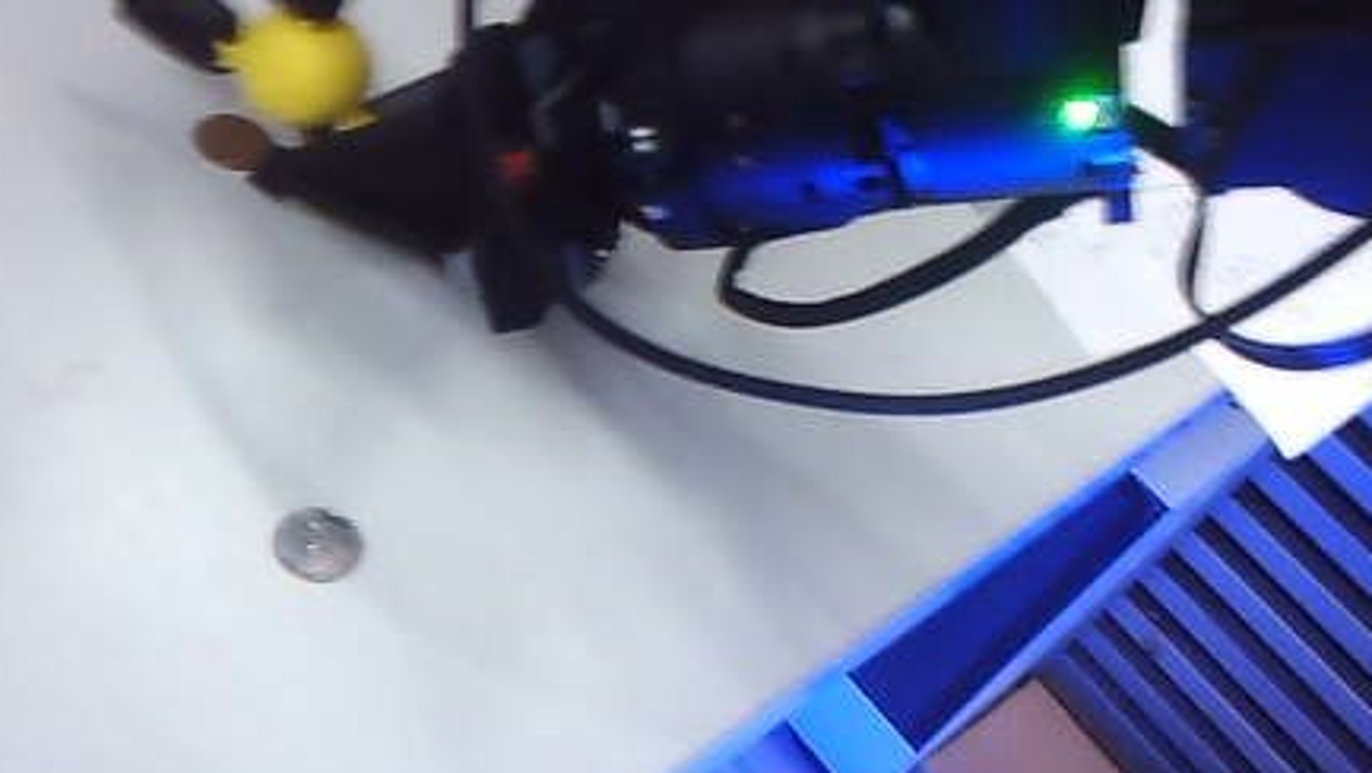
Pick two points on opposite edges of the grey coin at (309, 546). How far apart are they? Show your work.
Real span: about 2.0 cm
Edges: (270, 546), (365, 546)
Span in pixels = 365 - 270 = 95 px
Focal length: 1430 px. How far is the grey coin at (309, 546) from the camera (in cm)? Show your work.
Distance = focal length * real span / span in pixels = 1430 * 2.0 / 95 = 30.1 cm
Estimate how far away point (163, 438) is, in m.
0.318
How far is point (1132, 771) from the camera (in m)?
1.350
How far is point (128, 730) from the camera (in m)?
0.277
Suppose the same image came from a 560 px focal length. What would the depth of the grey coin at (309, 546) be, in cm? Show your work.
Distance = focal length * real span / span in pixels = 560 * 2.0 / 95 = 11.8 cm
